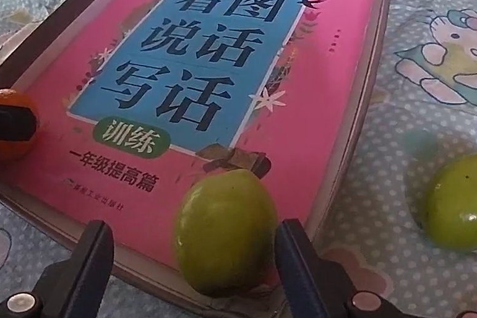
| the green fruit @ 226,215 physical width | 4 centimetres |
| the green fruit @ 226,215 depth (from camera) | 13 centimetres |
